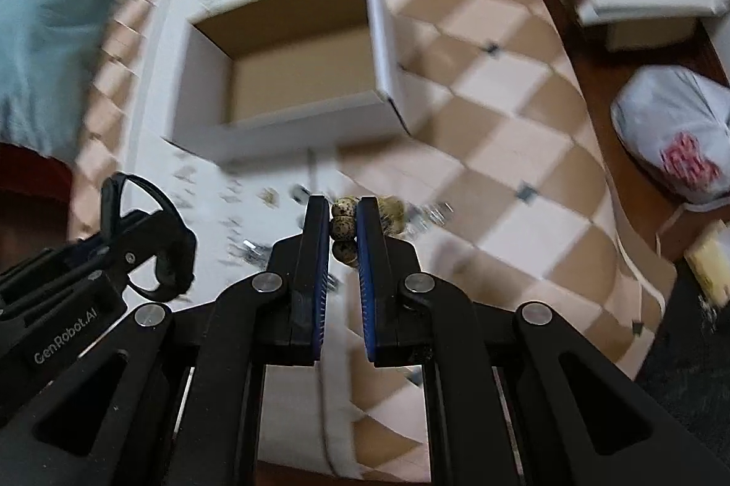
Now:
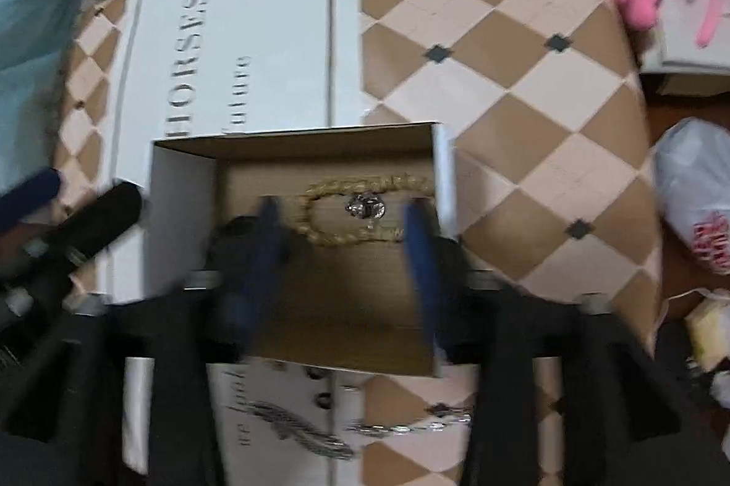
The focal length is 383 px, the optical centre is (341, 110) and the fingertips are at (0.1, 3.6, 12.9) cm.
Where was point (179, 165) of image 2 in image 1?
[203, 46]
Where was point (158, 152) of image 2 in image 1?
[191, 33]
